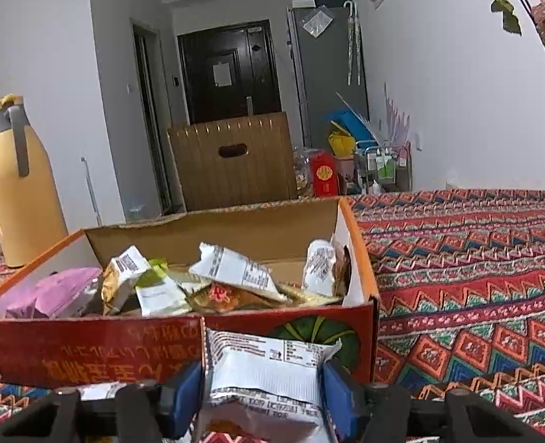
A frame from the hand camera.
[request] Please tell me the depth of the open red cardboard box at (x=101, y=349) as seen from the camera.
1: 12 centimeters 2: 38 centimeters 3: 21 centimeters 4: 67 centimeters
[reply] 3
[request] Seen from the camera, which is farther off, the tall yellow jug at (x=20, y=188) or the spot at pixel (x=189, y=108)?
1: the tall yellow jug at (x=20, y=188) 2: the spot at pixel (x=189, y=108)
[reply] 2
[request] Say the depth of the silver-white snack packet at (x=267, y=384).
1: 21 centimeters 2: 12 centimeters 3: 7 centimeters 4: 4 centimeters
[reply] 2
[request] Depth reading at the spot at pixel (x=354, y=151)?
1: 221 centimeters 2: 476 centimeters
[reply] 1
